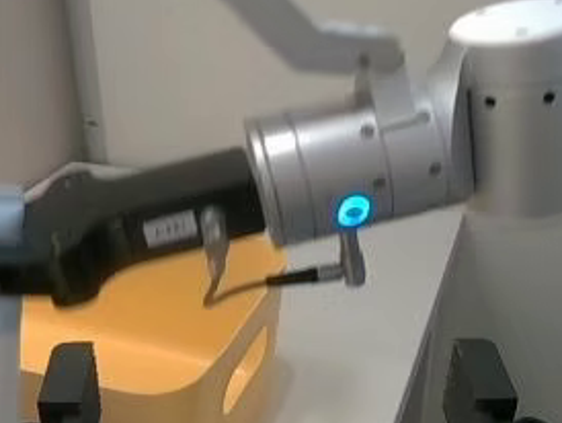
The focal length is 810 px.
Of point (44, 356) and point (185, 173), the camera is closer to point (185, 173).
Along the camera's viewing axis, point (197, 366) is 23.7 in out.
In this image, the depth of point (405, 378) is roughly 24.7 in.
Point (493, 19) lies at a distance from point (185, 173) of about 5.4 in.
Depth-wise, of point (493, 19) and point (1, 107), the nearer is point (493, 19).
